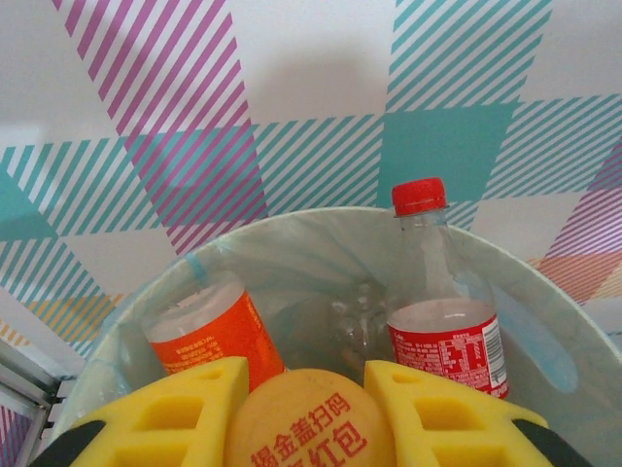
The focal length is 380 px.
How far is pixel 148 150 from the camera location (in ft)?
0.842

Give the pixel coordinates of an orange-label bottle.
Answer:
(208, 336)

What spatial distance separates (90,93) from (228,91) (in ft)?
0.267

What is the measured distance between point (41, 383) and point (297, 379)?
55.9 cm

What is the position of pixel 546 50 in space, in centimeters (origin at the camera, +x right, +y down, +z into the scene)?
(14.2, -10.9, 22.2)

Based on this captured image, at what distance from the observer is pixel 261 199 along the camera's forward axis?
0.978ft

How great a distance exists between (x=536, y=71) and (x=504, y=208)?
0.405ft

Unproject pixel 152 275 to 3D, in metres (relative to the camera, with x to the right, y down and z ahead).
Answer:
(-0.146, 0.039, 0.361)

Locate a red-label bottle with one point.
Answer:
[442,330]

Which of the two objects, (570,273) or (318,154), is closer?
(318,154)

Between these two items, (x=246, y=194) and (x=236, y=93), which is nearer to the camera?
(x=236, y=93)

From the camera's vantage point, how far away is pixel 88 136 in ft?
0.806

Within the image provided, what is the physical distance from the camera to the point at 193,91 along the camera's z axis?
228 millimetres

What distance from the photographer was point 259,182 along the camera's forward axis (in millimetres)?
285

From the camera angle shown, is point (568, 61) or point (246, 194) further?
point (246, 194)

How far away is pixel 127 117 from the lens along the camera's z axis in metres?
0.237

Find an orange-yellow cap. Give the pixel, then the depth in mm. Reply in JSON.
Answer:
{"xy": [309, 421], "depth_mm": 72}

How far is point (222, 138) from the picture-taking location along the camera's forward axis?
25.4cm

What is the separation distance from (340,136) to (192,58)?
0.104m

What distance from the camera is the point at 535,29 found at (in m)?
0.213

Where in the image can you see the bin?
(540, 279)
